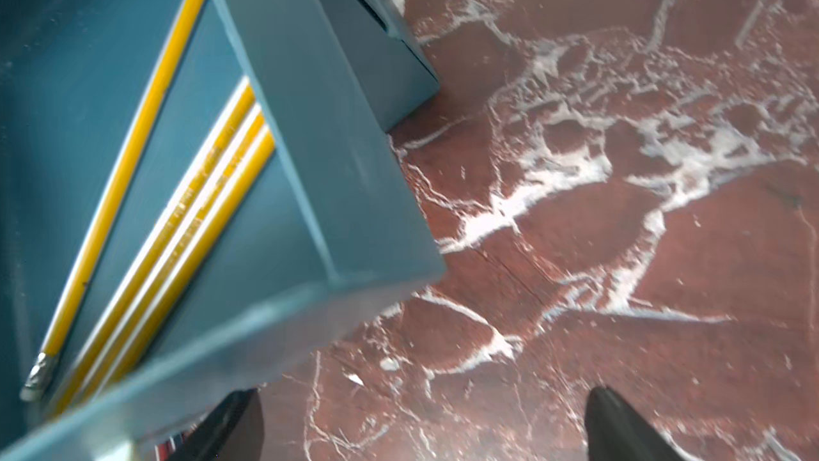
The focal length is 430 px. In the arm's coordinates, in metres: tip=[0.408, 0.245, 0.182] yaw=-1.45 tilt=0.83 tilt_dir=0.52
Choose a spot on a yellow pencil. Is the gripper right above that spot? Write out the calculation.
Yellow pencil: at (95, 243)
Where the gripper would land: (538, 348)
Error right in the picture ≈ -0.143 m
Error up in the picture ≈ 0.043 m
Picture right, in the arm's axes = (cos(yaw), sin(yaw)) = (cos(-1.45), sin(-1.45)) = (0.121, -0.993)
Picture up, in the arm's axes = (-sin(yaw), cos(yaw)) = (0.993, 0.121)
Move = error right × picture right + error up × picture up = -0.143 × (0.121, -0.993) + 0.043 × (0.993, 0.121) = (0.025, 0.147) m
New position = tip + move = (0.408, 0.245) + (0.025, 0.147) = (0.433, 0.392) m
Distance to move = √(0.025² + 0.147²) = 0.149 m
Lined up (within 0.02 m)? 0.149 ≥ 0.02, so no
